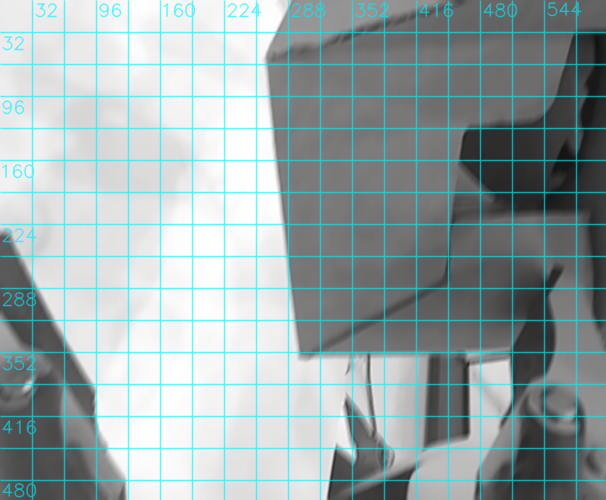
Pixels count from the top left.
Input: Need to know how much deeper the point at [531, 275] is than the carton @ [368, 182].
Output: 21 mm
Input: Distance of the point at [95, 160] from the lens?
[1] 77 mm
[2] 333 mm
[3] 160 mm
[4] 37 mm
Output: [2] 333 mm
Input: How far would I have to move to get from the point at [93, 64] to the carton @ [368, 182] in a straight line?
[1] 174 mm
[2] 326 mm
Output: [2] 326 mm
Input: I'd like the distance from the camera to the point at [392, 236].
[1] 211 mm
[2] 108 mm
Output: [2] 108 mm
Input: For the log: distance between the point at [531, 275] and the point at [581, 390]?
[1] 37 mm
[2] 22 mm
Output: [1] 37 mm
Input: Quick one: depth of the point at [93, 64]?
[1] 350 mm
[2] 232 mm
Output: [1] 350 mm
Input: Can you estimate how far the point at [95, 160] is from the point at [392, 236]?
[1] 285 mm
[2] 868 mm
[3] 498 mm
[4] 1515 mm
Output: [1] 285 mm
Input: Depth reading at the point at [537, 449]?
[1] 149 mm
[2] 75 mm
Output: [2] 75 mm
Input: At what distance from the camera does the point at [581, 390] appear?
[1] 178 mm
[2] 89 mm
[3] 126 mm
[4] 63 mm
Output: [2] 89 mm
